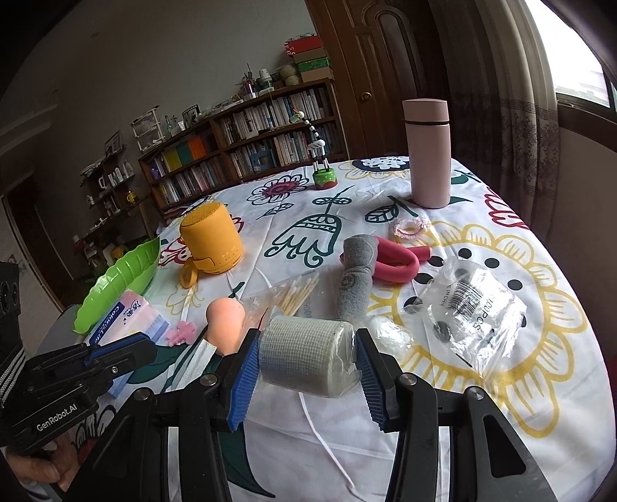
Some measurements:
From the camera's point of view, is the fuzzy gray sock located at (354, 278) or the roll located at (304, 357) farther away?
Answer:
The fuzzy gray sock
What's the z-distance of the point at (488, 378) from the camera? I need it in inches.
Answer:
~4.9 inches
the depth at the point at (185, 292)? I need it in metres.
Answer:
~0.298 metres
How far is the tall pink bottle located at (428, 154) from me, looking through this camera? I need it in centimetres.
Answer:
~26.2 centimetres
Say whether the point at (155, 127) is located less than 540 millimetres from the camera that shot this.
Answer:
No
